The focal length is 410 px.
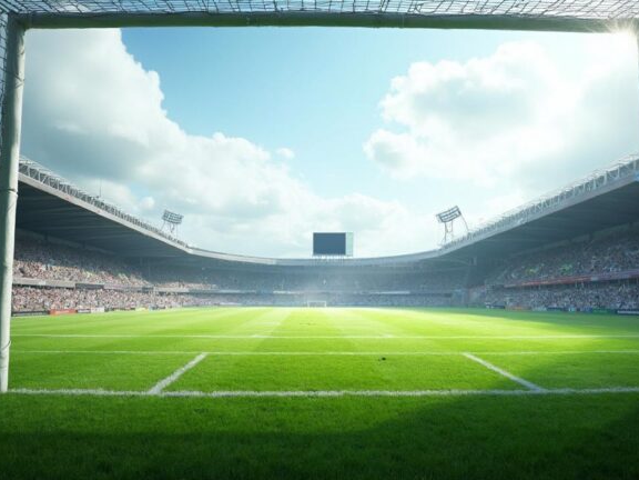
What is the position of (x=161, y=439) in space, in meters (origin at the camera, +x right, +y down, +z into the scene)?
(-1.53, 1.93, 3.99)

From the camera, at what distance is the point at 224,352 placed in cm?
984

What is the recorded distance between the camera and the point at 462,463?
11.1ft

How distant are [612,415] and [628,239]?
4183 centimetres

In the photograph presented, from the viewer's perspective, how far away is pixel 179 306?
215 ft

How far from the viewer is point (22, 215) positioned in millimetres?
38408

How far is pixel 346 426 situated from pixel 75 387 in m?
4.32

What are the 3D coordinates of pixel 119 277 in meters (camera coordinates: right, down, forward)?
(-27.61, 5.15, 57.00)

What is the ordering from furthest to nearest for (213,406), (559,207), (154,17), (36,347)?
(559,207)
(36,347)
(154,17)
(213,406)

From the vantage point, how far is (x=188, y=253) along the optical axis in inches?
2568

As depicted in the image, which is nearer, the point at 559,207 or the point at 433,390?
the point at 433,390

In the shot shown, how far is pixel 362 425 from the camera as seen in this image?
4.41 metres

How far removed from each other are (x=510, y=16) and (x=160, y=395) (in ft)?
24.6

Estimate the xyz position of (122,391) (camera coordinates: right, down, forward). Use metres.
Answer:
(-2.82, 2.17, 5.91)

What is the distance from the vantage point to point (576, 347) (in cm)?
1105

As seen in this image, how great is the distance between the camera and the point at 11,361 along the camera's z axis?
8656 millimetres

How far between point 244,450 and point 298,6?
575 cm

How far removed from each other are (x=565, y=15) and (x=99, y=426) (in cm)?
826

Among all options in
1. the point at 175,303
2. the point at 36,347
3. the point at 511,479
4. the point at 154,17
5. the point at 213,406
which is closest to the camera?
the point at 511,479

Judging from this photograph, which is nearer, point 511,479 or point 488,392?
point 511,479

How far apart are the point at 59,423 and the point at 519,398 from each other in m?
5.60

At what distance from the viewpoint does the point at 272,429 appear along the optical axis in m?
4.28
